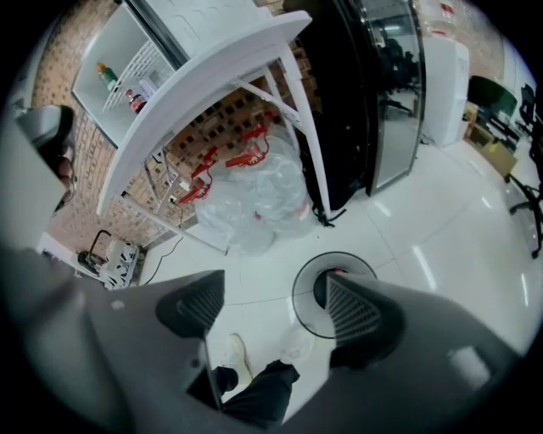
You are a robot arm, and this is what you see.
camera-to-point at [245, 291] distance: 66 cm
farther of the point at [247, 297] and the point at [284, 155]: the point at [247, 297]
the point at [173, 269]/the point at [281, 123] closer to camera: the point at [281, 123]
the point at [279, 215] z distance from camera: 49 cm
camera-to-point at [187, 214] distance: 116 cm
the point at [281, 123] distance from the point at [245, 291]: 102 cm
